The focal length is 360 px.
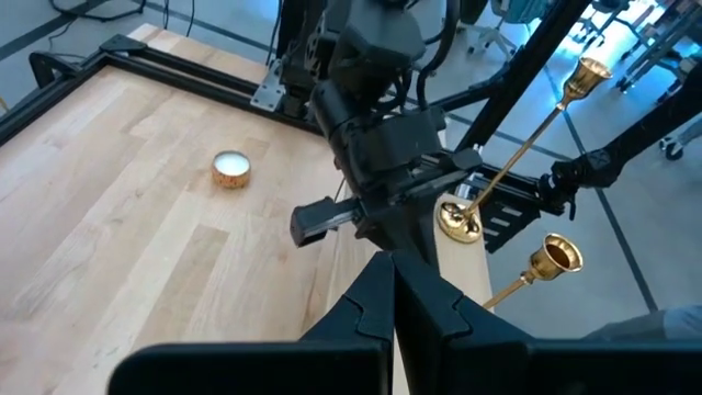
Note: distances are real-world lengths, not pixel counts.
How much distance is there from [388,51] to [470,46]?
12.457 feet

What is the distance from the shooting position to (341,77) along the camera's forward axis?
29.5cm

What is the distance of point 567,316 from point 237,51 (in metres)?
2.535

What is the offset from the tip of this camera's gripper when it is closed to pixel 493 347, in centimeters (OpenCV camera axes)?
(0.7, -0.1, -6.7)

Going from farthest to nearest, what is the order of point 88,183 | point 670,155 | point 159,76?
1. point 670,155
2. point 159,76
3. point 88,183

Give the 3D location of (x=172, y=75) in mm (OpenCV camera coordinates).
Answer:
(-362, -252, 705)

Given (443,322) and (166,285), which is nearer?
(443,322)

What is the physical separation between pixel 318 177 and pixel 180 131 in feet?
0.859

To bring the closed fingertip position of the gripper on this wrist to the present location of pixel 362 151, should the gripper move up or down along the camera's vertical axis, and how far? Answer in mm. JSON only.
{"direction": "up", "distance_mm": 59}

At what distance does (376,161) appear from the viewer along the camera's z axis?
279mm

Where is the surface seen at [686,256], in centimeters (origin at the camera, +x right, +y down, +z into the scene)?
(224.0, 37.1, 236.6)

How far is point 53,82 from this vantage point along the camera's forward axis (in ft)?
1.948

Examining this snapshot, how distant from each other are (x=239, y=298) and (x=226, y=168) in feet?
0.699

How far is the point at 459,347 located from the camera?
0.055 metres

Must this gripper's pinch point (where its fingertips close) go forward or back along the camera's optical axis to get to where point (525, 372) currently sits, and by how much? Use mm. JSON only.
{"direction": "back", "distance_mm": 73}

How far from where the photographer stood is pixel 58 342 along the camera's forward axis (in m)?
0.390

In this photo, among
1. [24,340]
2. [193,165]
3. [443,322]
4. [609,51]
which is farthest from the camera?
[609,51]

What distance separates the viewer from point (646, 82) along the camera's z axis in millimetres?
4201

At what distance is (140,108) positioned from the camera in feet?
2.105

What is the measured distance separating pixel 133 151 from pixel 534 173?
2469 millimetres

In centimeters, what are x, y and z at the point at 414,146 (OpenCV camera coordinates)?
(4.5, -4.0, 26.4)

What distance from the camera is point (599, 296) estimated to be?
1898mm

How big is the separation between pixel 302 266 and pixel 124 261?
238mm

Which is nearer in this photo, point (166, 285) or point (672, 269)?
point (166, 285)

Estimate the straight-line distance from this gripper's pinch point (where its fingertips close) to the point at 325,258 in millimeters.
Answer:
463

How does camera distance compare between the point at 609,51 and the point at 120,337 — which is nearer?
the point at 120,337

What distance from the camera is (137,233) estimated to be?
495 mm
